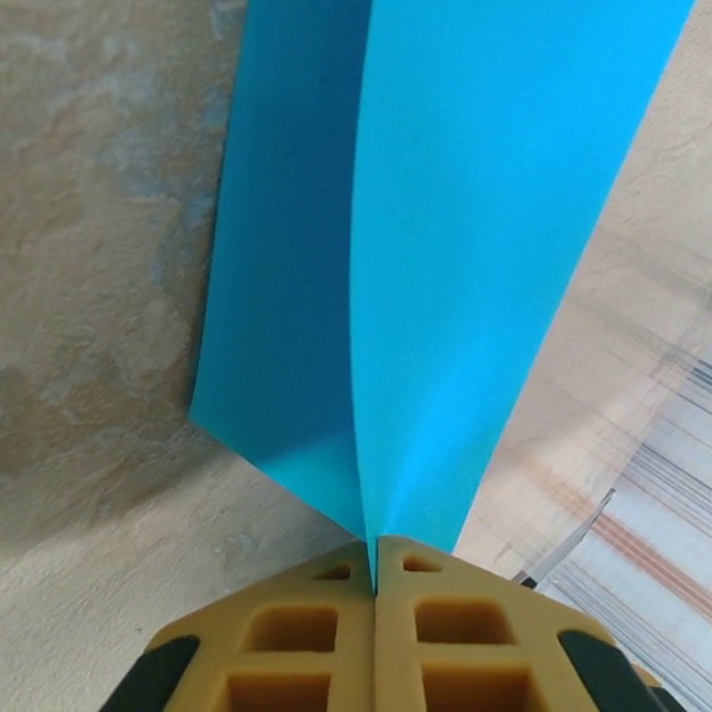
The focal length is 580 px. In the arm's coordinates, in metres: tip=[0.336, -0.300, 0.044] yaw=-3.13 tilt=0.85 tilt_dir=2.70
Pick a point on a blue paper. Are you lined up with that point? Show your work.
Blue paper: pixel (424, 152)
Spot straight below the gripper: (268, 464)
Gap right in the image ≈ 0.034 m
Gap up in the image ≈ 0.051 m
Image right, in the arm's axes = (cos(yaw), sin(yaw)) = (cos(-3.13), sin(-3.13)) = (-1.000, -0.012)
Image up, in the arm's axes = (-sin(yaw), cos(yaw)) = (0.012, -1.000)
Move = gap right × image right + gap up × image up = 0.034 × (-1.000, -0.012) + 0.051 × (0.012, -1.000) = (-0.033, -0.051) m
Goal = tip + move = (0.336, -0.300) + (-0.033, -0.051) = (0.303, -0.351) m
Distance to move = √((-0.033)² + (-0.051)²) = 0.061 m
Lined up (within 0.02 m)? 0.061 ≥ 0.02, so no
